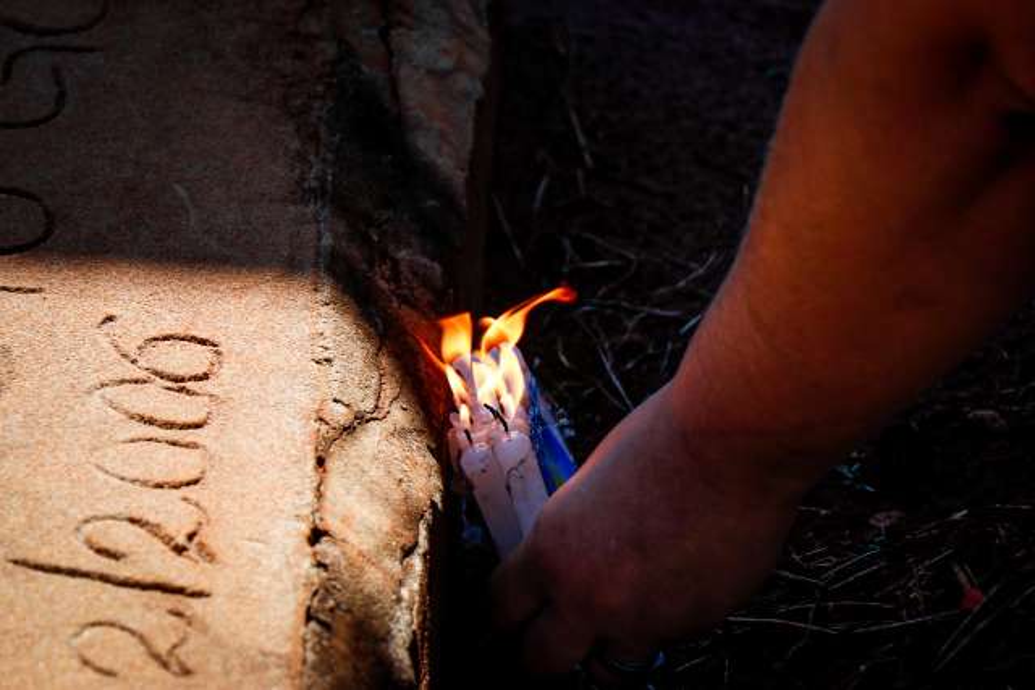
The white candle at pixel x=492, y=496 appears at a camera distance of 66.3 centimetres.
